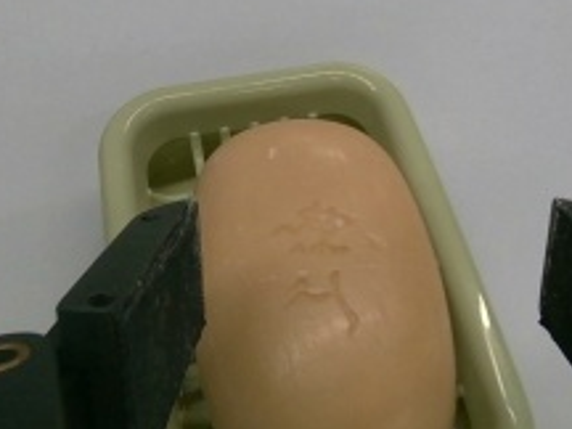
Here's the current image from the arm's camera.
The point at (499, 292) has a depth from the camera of 0.167 m.
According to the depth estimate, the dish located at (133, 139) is 0.152 m from the camera.
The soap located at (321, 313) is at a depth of 0.114 m.
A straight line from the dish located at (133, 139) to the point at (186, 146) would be 0.017 m long.
